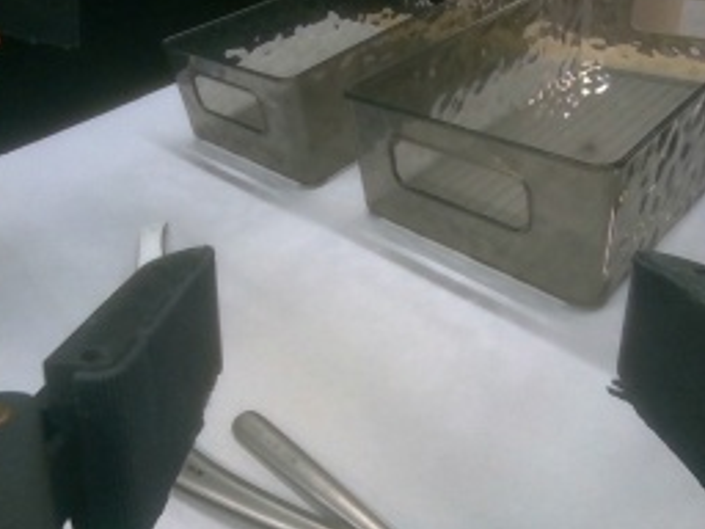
> Give the 3D distance separating pixel (340, 108) and pixel (392, 84). Tell me briefly.
About 2.0 in.
> Pixel (378, 472) to pixel (183, 389), how far? Tell me briefly.
About 6.1 in, straight-line.
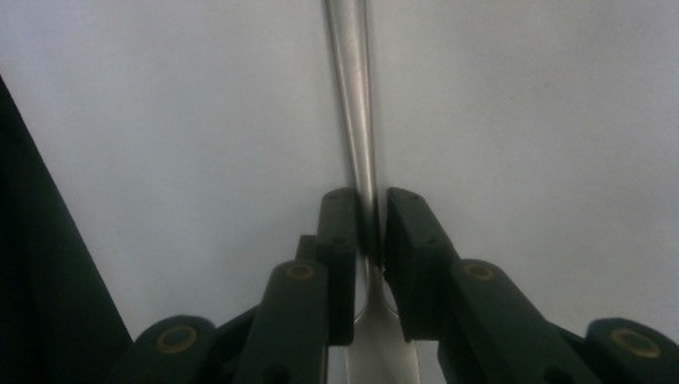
> Give the 3D distance separating pixel (562, 82) and pixel (197, 215). Tell me briefly.
About 4.8 in.
> Pixel (494, 64) to pixel (418, 165), how far? Tell me briefly.
About 1.5 in, straight-line.
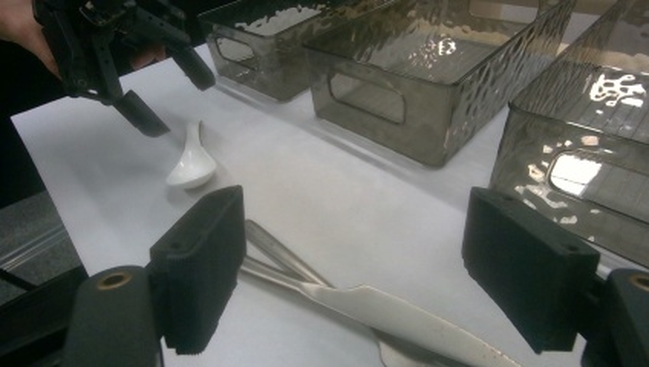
> Give the 3D distance separating pixel (196, 302) and pixel (513, 162). Tell me briefly.
About 8.4 in.
> Pixel (522, 233) to pixel (626, 243), how far? Tell me briefly.
About 6.8 in, straight-line.
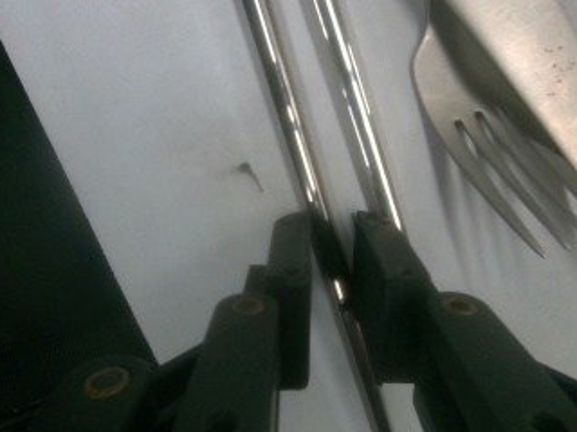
> Give the 3D distance separating pixel (302, 301) and pixel (20, 76). Tell me briefly.
About 3.7 in.
> Pixel (123, 146) to pixel (512, 103), how far? Tell me briefly.
About 4.0 in, straight-line.
